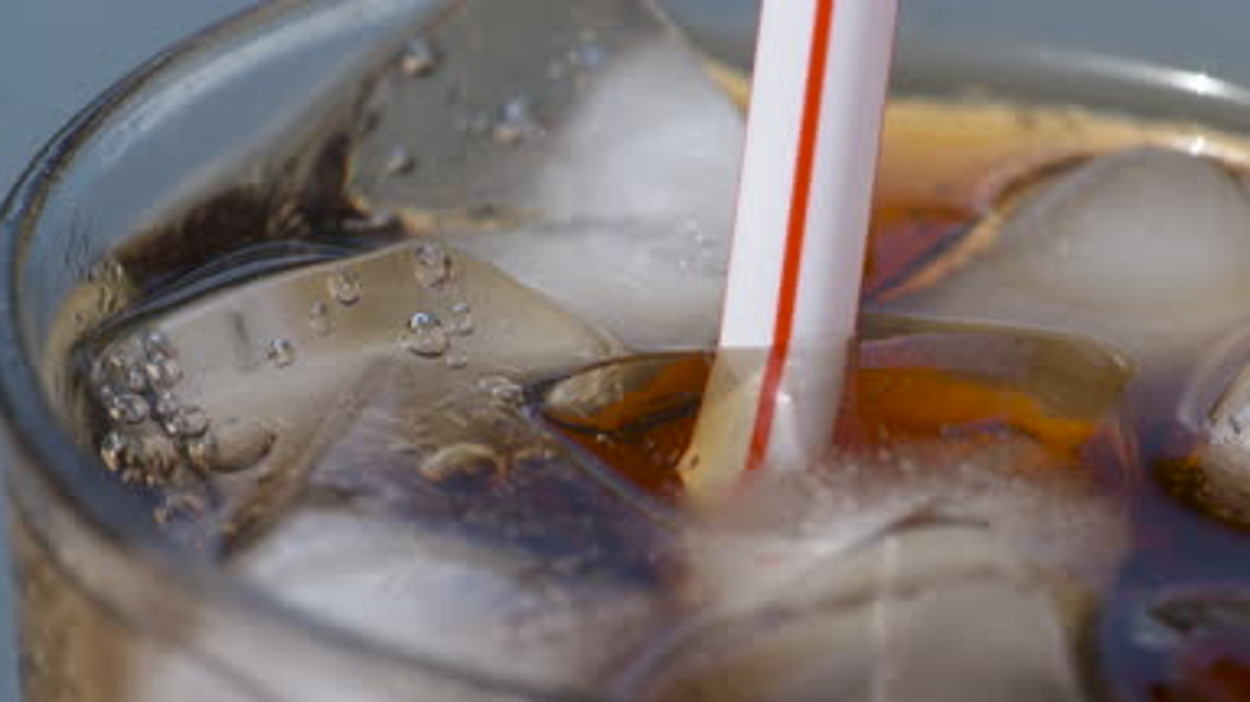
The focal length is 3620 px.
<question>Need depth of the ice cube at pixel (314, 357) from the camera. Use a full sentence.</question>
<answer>As far as I can tell, the ice cube at pixel (314, 357) is 0.19 m from the camera.</answer>
